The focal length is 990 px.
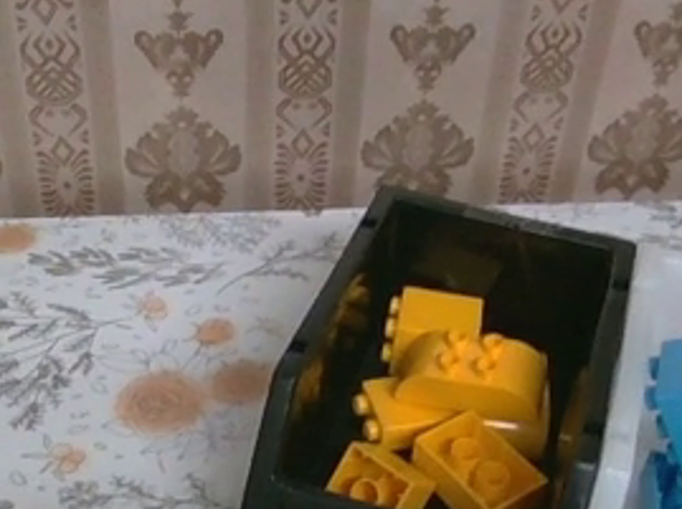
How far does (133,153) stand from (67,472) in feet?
0.72

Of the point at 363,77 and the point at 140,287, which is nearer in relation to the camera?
the point at 140,287

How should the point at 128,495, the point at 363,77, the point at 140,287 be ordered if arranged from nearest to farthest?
the point at 128,495, the point at 140,287, the point at 363,77

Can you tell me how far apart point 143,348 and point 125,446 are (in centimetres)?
6.6

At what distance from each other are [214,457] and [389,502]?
0.08 meters

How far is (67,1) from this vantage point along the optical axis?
20.43 inches

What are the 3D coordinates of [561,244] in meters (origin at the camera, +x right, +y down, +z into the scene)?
(0.099, -0.004, 0.457)

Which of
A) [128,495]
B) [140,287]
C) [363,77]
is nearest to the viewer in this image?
[128,495]

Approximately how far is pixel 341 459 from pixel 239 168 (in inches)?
8.82

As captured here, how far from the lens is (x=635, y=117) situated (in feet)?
2.03

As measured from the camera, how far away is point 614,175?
0.64 meters

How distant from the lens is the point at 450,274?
483 mm

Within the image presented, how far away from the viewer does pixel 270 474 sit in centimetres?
36.9

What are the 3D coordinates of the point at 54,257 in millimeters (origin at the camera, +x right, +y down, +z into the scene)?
(-161, 2, 544)

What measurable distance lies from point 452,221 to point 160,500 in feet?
0.60

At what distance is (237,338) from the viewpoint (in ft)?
1.65

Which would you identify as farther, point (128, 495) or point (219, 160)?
point (219, 160)

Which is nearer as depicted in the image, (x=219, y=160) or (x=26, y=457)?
(x=26, y=457)

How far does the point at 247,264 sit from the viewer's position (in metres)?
0.55

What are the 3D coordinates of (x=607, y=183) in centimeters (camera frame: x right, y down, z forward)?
(16.8, -4.4, 64.6)

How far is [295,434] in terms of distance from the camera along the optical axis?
389 mm

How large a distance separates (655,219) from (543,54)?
12.1 cm

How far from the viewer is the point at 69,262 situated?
541 mm
